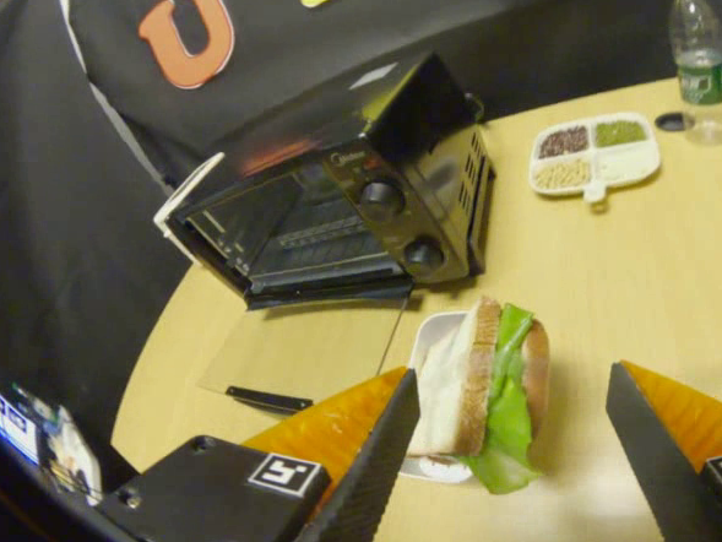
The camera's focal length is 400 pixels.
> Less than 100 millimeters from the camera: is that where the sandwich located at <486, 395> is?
no
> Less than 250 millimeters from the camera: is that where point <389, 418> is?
yes
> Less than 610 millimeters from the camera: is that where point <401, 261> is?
yes
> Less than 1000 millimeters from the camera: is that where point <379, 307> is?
yes
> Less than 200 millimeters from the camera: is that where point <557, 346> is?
no
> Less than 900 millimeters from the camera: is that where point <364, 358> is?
yes
